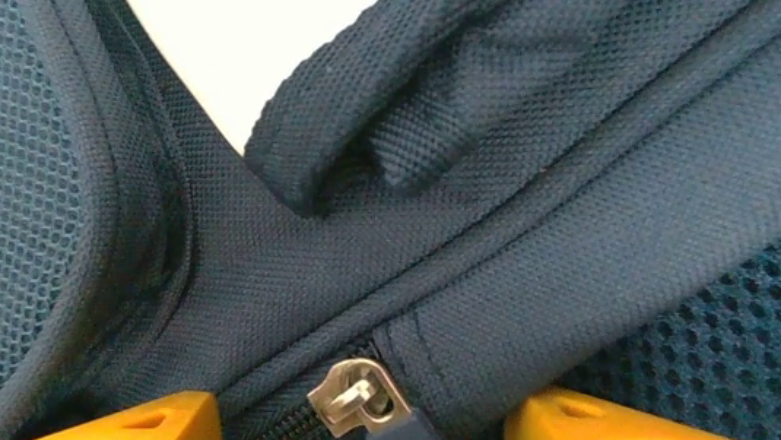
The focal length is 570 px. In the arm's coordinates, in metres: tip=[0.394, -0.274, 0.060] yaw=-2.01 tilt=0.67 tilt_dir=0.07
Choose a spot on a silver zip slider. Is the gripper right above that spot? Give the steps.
Silver zip slider: at (356, 392)
Spot straight below the gripper: (358, 411)
Offset right in the picture ≈ 0.004 m
Offset up in the picture ≈ 0.005 m
Picture right, in the arm's axes = (cos(yaw), sin(yaw)) = (cos(-2.01), sin(-2.01)) = (-0.425, -0.905)
Picture up, in the arm's axes = (-sin(yaw), cos(yaw)) = (0.905, -0.425)
Move = offset right × picture right + offset up × picture up = 0.004 × (-0.425, -0.905) + 0.005 × (0.905, -0.425) = (0.003, -0.006) m
New position = tip + move = (0.394, -0.274) + (0.003, -0.006) = (0.397, -0.280) m
Distance to move = √(0.003² + (-0.006)²) = 0.007 m
Lined up (within 0.02 m)? 0.007 < 0.02, so yes
